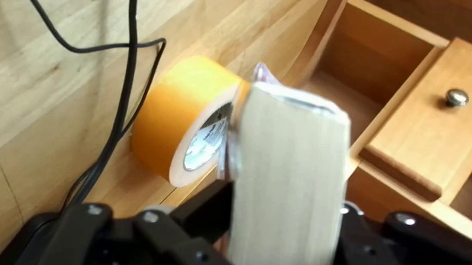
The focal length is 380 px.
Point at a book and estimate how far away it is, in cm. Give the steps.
Location: (290, 170)
Opposite edges: (234, 176), (344, 188)
Span in pixels = sqrt((344 - 234)^2 + (188 - 176)^2) = 111 px
Actual span ≈ 3.8 cm
Distance from the camera = focal length * actual span / span in pixels = 380 * 3.8 / 111 = 13.0 cm
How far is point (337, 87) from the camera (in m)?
0.63
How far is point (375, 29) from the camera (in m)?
0.53
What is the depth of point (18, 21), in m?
0.19
